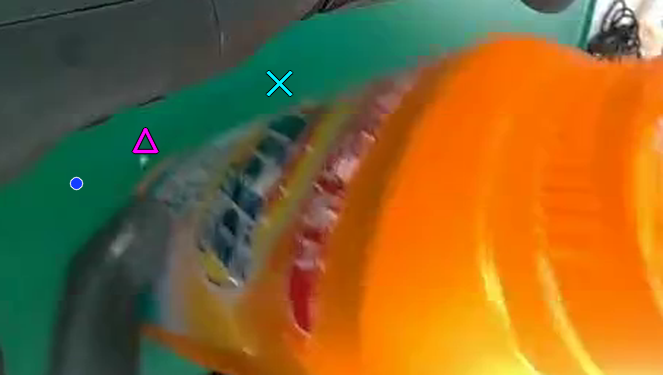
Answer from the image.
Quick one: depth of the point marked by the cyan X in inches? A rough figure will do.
16 inches
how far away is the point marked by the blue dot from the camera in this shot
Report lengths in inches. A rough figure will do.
13 inches
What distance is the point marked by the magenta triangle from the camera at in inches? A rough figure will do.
14 inches
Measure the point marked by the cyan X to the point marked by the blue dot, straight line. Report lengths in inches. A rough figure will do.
5 inches
